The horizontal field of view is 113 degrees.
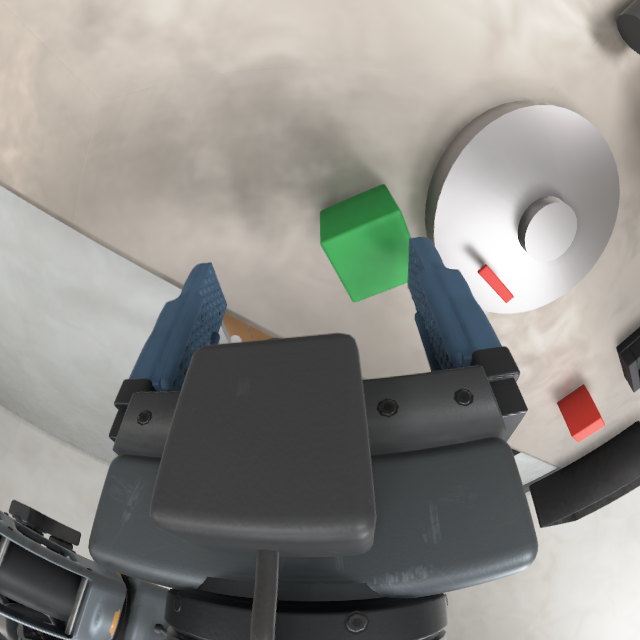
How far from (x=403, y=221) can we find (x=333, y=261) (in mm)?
42

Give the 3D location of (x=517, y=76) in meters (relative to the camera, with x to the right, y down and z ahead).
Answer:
(0.118, -0.145, 0.128)

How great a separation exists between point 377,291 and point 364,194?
0.059 meters

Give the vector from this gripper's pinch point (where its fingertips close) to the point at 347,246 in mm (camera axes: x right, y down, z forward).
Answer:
(18, -14, 7)

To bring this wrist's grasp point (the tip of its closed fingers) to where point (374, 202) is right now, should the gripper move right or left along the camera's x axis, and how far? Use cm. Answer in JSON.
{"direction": "right", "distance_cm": 3.4}

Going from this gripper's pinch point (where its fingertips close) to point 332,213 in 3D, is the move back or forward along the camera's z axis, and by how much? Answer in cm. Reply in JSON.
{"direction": "forward", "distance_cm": 2.6}

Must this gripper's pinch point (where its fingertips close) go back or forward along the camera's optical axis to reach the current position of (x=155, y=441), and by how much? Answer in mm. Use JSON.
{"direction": "back", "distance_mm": 89}

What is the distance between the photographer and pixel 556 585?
2.246 meters

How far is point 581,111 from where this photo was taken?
0.439 feet

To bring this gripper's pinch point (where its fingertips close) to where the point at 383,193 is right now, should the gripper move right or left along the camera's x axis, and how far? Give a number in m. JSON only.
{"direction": "right", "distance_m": 0.040}

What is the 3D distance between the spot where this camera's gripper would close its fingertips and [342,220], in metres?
0.037

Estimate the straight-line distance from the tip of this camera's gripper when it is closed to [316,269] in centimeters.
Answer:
7.0

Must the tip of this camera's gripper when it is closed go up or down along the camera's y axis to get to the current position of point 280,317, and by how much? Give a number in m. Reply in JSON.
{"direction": "down", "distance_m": 0.021}

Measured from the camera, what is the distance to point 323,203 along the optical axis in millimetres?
192

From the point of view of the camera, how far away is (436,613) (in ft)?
0.127

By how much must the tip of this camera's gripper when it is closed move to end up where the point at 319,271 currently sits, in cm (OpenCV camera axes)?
(0.4, -1.1, 7.0)

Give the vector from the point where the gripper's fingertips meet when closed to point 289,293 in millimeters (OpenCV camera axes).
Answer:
(-19, 4, 83)

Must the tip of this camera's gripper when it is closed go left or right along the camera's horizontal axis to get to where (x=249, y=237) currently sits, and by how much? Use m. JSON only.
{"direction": "left", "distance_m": 0.043}

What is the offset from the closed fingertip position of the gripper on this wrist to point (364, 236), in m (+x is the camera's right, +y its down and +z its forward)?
(0.027, -0.019, 0.003)

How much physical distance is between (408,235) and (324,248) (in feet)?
0.145
